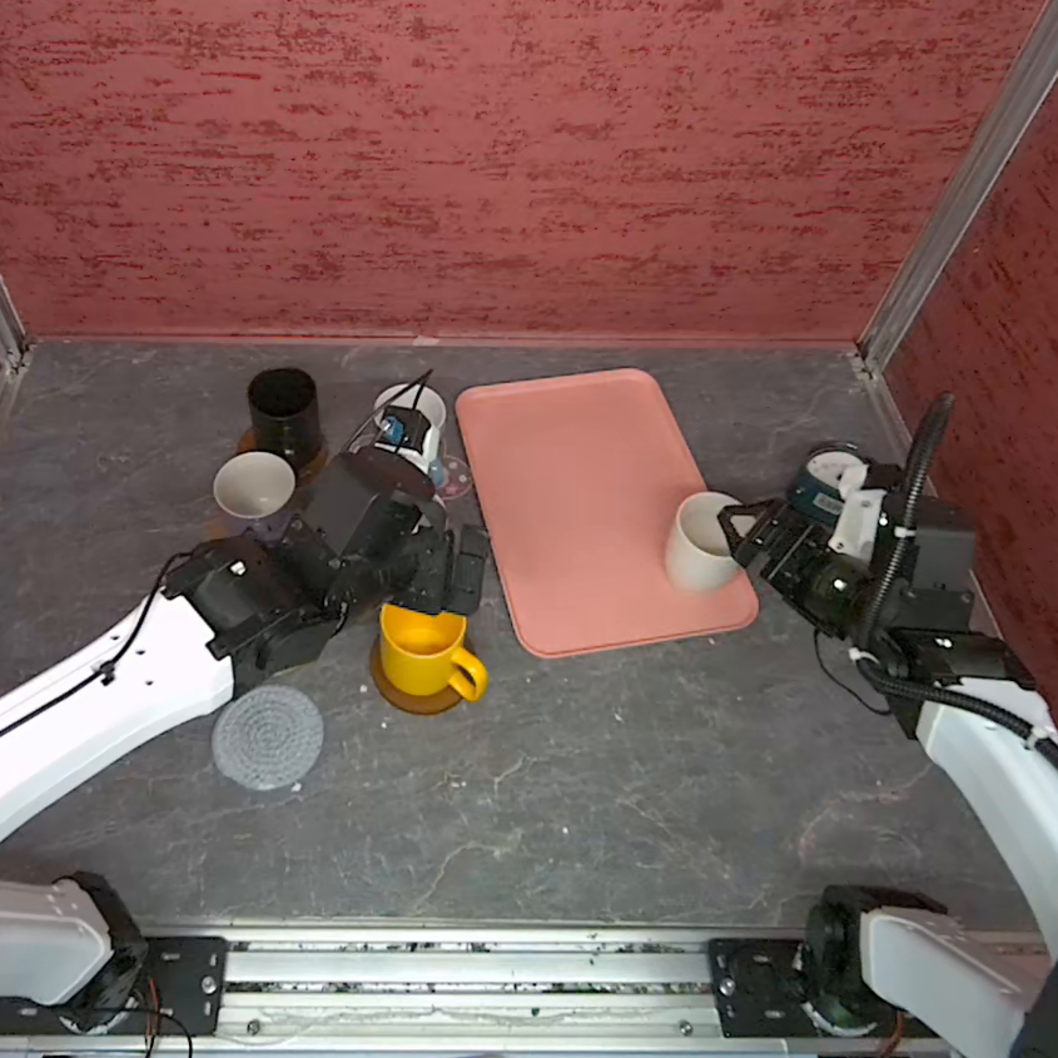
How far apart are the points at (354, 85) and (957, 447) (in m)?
0.84
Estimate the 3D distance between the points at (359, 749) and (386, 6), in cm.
74.0
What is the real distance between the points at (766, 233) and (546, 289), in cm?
27.9
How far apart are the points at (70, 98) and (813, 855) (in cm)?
106.7
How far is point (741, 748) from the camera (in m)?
0.90
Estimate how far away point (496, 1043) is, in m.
0.74
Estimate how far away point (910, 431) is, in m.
1.21
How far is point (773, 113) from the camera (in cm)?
98.9
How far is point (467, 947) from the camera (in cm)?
79.3
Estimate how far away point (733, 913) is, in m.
0.80
